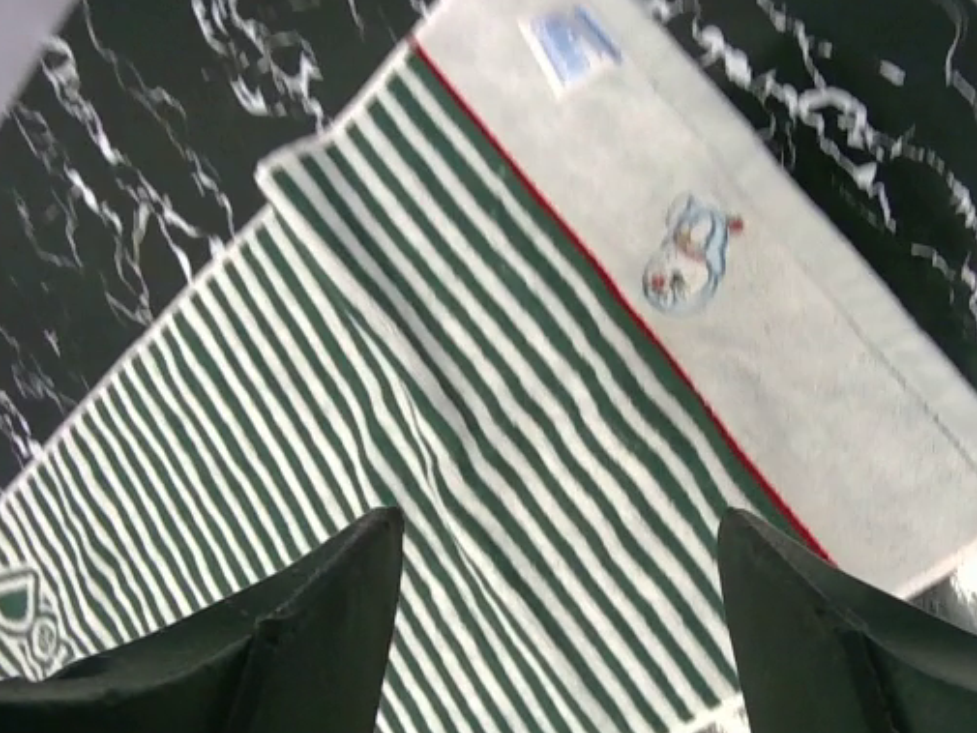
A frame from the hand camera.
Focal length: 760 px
Query: how much to nudge the hand left or right for the striped towel at pixel [531, 306]
I need it in cm.
Result: Around 1.5 cm left.
Query: What is the projected distance from the fingertips to the striped strip at pixel [407, 343] along the approach direction (cm)?
Result: Something like 20.8 cm.
Query: If I'm looking through this camera, how far away is the small label at pixel [569, 43] (cm)?
Result: 34.0 cm.
Query: Please estimate how far the striped towel at pixel [531, 306] lies ahead of the gripper tips along its pointing axis. I need it in cm.
Result: The striped towel at pixel [531, 306]: 20.0 cm.
Query: Determine the left-right offset of the small label at pixel [569, 43] from the fingertips. I need it in cm.
Result: From here, 0.4 cm right.
Query: Sideways adjustment for the striped strip at pixel [407, 343] (cm)?
Result: Probably 8.0 cm left.
